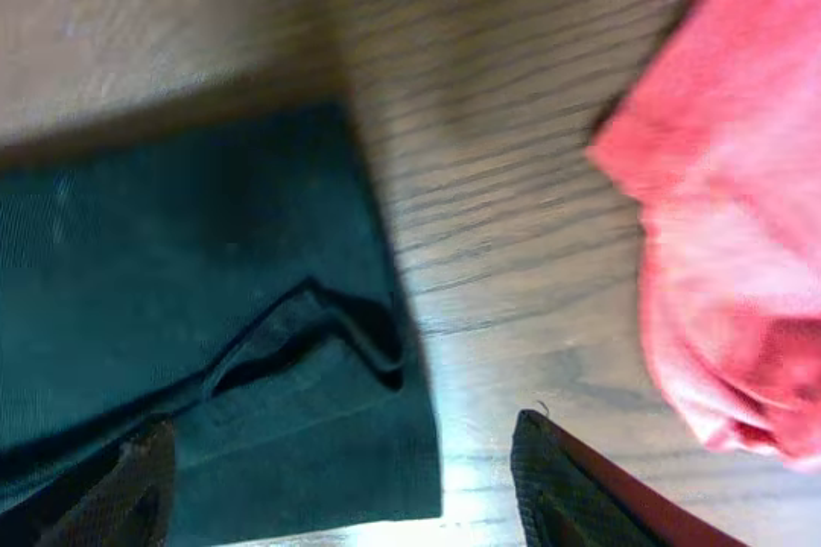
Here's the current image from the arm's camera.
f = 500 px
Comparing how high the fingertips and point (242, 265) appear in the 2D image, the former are lower.
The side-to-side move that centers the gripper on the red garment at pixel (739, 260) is 12 centimetres right.
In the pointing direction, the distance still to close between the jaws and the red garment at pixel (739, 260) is 6 centimetres.
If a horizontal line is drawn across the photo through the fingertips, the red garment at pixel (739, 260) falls above it.
